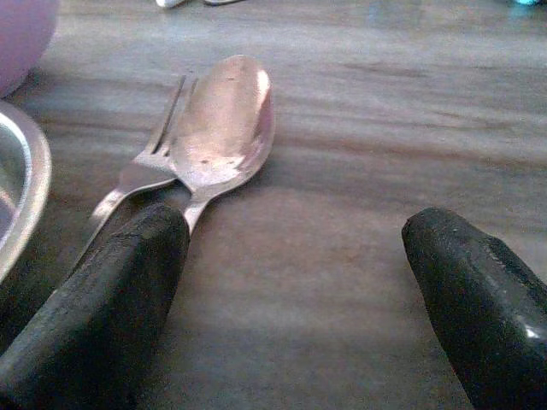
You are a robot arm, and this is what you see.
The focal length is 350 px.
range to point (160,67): 17.9 cm
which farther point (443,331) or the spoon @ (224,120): the spoon @ (224,120)
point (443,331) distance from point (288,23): 20.5 cm
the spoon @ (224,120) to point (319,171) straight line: 4.0 cm
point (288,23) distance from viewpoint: 21.9 cm
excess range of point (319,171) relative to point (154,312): 4.7 cm
